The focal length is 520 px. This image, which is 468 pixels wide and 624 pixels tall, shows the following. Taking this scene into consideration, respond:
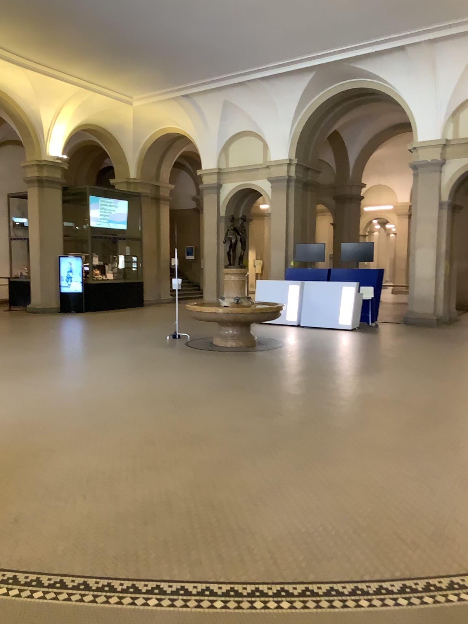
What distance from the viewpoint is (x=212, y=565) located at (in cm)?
271

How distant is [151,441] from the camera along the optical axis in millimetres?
4527

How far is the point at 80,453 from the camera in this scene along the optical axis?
13.9 ft

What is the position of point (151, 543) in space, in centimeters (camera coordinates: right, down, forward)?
(-46, 134, 292)

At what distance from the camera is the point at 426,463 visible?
13.4ft

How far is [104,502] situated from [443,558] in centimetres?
207

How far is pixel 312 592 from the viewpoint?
97.7 inches

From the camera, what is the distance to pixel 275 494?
3.53m

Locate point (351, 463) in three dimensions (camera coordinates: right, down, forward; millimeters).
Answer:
(932, 1248, 4086)

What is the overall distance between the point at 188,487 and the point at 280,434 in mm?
1349

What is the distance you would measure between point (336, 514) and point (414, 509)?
1.72ft

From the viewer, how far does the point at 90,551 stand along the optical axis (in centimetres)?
284

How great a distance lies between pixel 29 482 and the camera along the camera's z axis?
12.1ft

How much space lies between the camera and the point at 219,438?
15.2ft

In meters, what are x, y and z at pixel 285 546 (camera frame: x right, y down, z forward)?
(0.29, 1.35, 2.90)
